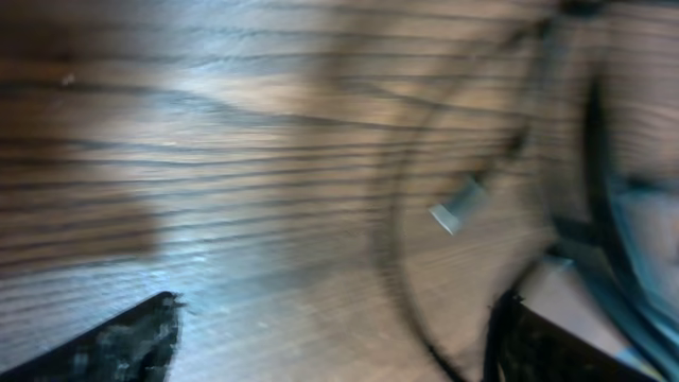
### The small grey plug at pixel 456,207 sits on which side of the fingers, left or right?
Right

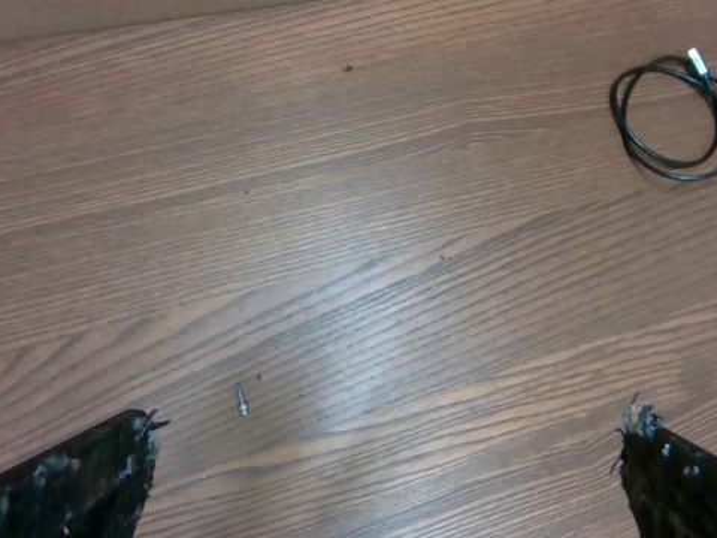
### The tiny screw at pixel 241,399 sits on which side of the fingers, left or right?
Left

